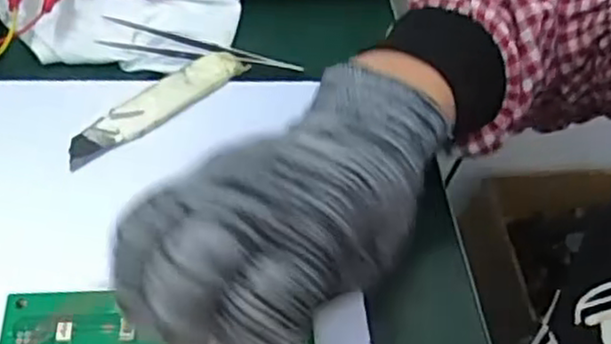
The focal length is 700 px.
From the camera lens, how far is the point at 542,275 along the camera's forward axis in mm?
1007

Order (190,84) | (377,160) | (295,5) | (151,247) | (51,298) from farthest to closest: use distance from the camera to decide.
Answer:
(295,5), (190,84), (51,298), (377,160), (151,247)

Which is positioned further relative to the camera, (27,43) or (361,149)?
(27,43)

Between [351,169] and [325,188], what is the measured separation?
16mm

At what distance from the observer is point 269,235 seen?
8.50 inches

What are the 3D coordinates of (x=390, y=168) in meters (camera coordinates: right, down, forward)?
(0.030, -0.001, 0.251)

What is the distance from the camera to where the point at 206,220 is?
0.721 ft

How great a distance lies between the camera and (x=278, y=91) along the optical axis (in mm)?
416

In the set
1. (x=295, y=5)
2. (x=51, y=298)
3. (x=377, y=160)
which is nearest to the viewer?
(x=377, y=160)

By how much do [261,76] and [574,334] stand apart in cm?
22.6

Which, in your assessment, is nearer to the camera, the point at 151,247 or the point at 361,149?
the point at 151,247

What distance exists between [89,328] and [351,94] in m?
0.15

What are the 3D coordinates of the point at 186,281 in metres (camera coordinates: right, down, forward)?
(-0.035, 0.032, 0.208)

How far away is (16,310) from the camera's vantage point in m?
0.31

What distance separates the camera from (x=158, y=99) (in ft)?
1.27

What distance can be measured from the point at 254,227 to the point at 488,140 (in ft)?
0.57

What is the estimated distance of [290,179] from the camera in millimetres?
224

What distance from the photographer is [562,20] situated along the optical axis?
358mm

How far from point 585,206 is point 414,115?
0.84 meters

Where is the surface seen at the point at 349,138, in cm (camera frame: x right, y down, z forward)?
(1.6, -1.2, 25.9)

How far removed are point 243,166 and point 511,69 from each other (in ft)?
0.53

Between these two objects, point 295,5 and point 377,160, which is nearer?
point 377,160

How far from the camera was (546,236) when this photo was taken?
104.9 centimetres
